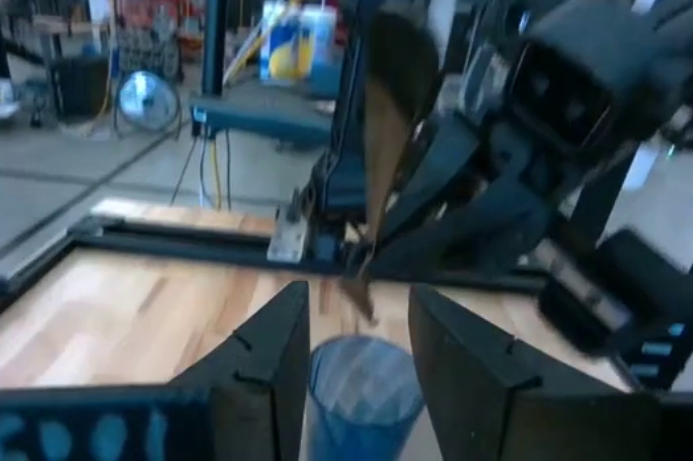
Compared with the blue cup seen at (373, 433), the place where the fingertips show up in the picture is higher.
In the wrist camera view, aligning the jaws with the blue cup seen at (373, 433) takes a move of 19 millimetres to the right and 162 millimetres down.
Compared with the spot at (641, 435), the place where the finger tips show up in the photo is higher.
